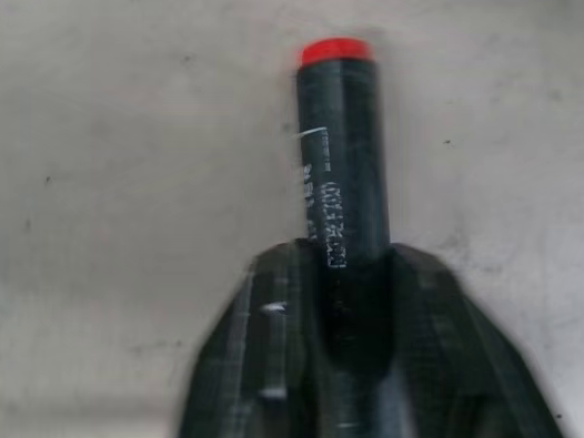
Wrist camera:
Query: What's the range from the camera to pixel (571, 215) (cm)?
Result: 10.4
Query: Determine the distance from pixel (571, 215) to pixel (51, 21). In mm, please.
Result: 130
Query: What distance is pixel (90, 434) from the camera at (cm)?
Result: 9.8
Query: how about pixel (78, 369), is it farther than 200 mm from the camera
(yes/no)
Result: No.
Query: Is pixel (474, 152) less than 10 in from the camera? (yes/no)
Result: Yes.
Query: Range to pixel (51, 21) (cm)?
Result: 9.8
